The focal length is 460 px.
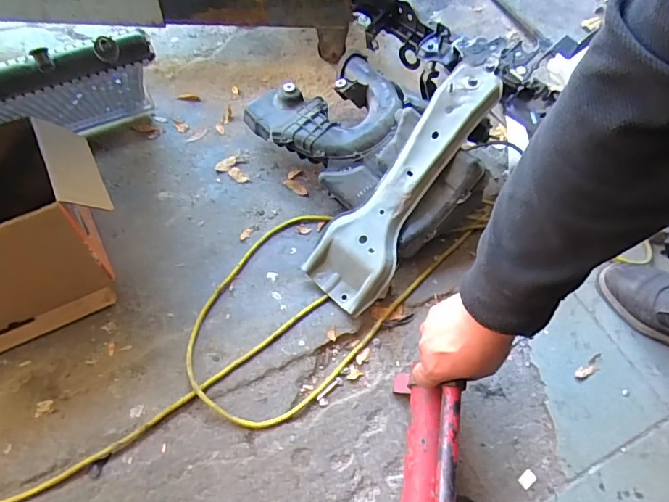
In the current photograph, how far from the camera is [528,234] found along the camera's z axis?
38.6 cm

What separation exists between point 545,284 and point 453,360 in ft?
0.47

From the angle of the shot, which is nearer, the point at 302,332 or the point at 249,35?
the point at 302,332

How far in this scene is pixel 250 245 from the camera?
775 millimetres

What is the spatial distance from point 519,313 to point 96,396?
56.1 cm

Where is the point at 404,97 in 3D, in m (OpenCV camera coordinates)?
(0.124, -0.271, 0.805)

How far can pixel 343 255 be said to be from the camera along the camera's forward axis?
0.70 metres

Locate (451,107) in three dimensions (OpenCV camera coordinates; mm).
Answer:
(181, -221, 701)

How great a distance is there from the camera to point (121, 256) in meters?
0.76

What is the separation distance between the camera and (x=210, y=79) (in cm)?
98.9

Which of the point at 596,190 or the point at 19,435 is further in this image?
the point at 19,435

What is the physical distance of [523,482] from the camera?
0.60 meters

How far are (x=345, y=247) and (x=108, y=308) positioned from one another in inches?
14.83

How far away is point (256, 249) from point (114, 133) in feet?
1.27

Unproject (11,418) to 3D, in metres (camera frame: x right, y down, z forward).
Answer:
(-0.429, 0.223, 0.605)

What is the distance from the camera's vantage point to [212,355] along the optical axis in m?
0.67

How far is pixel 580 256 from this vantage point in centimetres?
37.2

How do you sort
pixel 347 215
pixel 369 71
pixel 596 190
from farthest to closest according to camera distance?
pixel 369 71 > pixel 347 215 > pixel 596 190

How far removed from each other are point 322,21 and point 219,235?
0.50 m

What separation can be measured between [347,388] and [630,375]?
1.393 feet

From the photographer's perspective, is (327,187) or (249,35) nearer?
(327,187)

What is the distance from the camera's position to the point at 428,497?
52.1cm

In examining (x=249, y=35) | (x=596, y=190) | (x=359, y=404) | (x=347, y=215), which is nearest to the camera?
(x=596, y=190)
